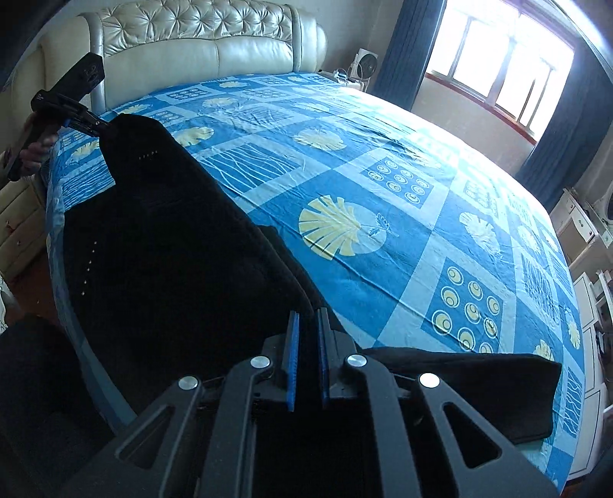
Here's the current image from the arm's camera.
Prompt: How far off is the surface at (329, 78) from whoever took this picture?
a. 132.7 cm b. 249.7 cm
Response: a

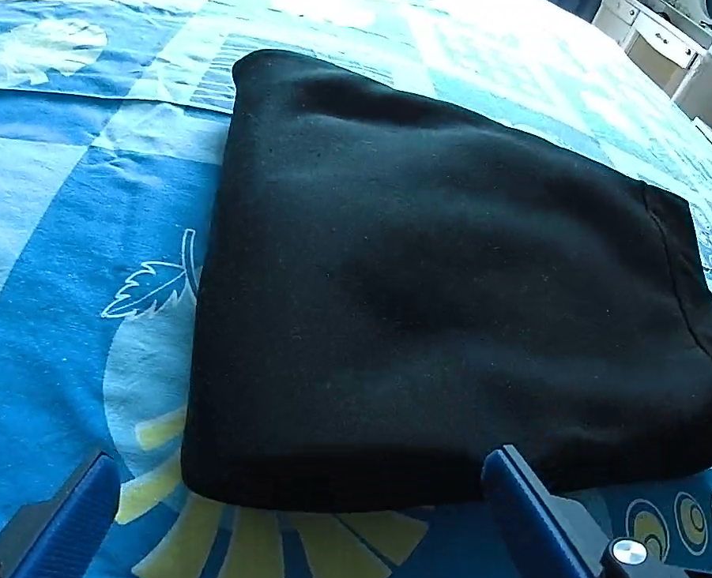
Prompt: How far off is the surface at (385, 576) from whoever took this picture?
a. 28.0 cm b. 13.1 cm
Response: b

